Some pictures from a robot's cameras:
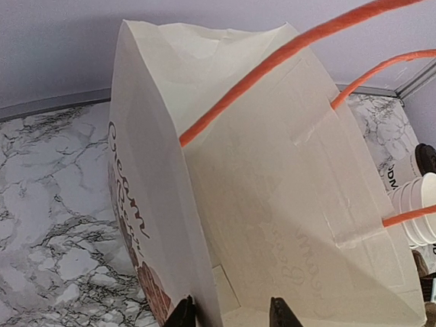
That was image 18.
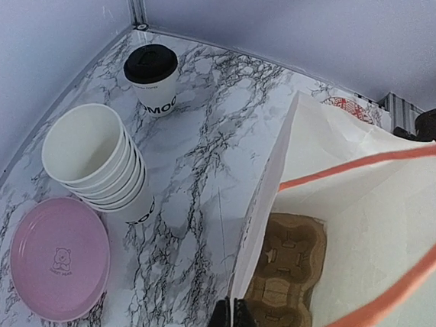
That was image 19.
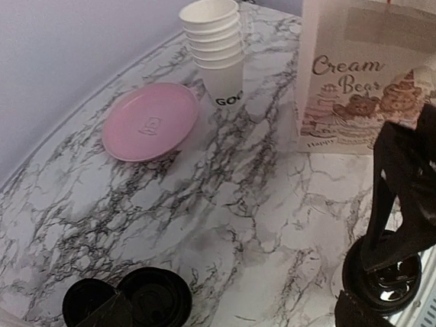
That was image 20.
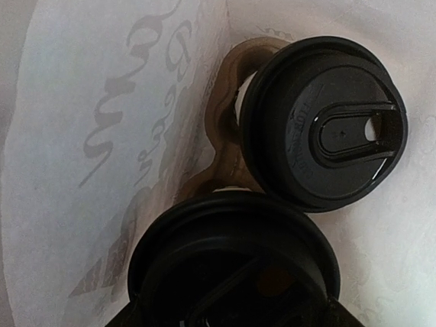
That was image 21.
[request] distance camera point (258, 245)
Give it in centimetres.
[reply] 7.2 cm
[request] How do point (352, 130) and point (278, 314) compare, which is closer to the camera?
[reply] point (278, 314)
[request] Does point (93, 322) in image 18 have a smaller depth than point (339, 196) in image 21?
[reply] no
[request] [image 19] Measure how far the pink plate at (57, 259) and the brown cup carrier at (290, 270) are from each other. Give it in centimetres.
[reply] 35.7 cm
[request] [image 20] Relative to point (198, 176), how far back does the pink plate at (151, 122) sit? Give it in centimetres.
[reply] 7.8 cm
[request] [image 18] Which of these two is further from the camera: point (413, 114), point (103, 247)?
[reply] point (413, 114)
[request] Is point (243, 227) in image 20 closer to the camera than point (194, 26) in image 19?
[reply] yes
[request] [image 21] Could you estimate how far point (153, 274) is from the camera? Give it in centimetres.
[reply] 7.4 cm
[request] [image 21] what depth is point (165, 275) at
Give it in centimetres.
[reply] 7.5 cm
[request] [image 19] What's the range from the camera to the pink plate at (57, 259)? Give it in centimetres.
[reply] 34.1 cm
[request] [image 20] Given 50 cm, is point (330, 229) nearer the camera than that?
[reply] yes
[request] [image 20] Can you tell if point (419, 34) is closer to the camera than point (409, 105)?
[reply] yes
